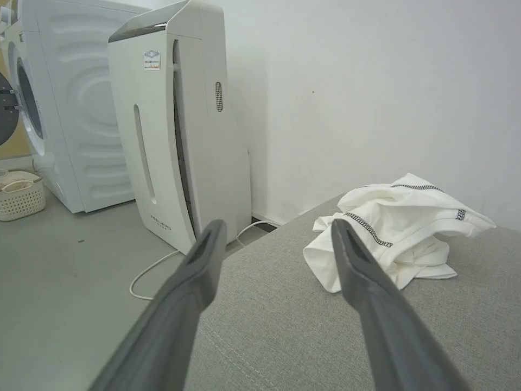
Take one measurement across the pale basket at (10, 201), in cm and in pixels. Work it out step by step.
Real span ≈ 25.1 cm
Endpoints: (0, 169), (16, 219)
Span in the image = √((16 - 0)² + (219 - 169)²) = 52 px
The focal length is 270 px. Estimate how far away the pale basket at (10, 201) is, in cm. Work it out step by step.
Depth = focal length × real span / span in the image = 270 × 25.1 / 52 = 130.3 cm
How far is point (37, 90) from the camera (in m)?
1.046
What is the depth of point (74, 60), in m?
1.090
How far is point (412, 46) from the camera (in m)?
0.645
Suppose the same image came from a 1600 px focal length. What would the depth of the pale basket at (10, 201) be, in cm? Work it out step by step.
Depth = focal length × real span / span in the image = 1600 × 25.1 / 52 = 772.3 cm
